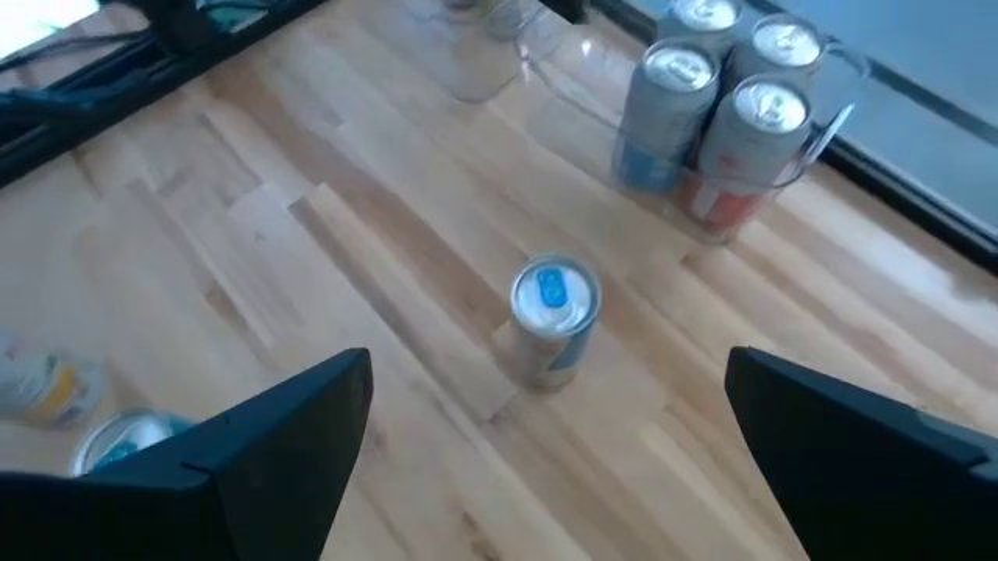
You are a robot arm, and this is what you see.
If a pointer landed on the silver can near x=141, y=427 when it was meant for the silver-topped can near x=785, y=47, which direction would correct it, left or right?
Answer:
right
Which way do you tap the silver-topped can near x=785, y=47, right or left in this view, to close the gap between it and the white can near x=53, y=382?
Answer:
left
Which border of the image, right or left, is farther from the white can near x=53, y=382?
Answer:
right
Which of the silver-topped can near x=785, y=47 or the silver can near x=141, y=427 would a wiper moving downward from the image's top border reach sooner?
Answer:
the silver-topped can
